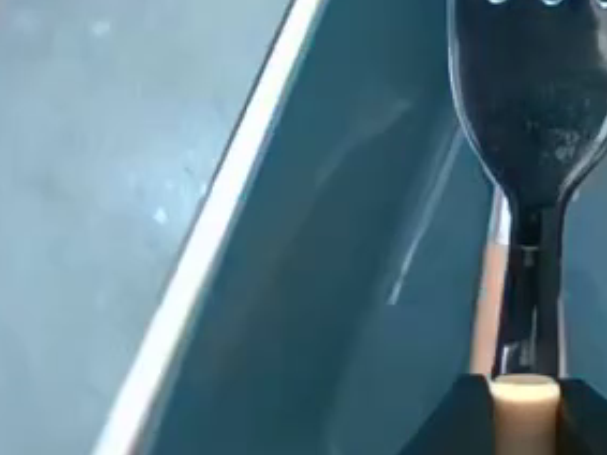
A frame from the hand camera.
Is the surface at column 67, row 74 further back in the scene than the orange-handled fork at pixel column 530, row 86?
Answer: Yes.
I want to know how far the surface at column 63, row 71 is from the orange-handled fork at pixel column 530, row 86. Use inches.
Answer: I get 55.3 inches.
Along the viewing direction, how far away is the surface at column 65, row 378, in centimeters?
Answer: About 128.6 centimeters.
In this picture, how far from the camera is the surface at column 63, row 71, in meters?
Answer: Close to 1.409 meters.
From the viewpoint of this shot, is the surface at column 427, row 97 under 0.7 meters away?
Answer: Yes.
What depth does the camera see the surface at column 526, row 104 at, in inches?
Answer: It's about 4.1 inches away.
